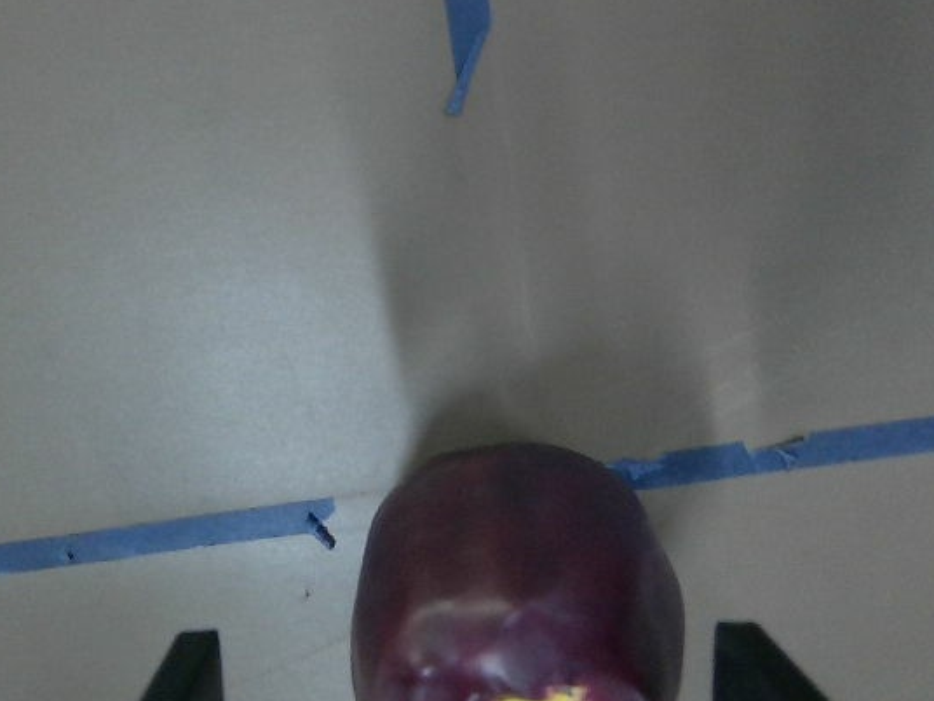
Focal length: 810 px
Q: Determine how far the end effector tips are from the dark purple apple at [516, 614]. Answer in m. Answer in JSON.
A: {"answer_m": 0.018}
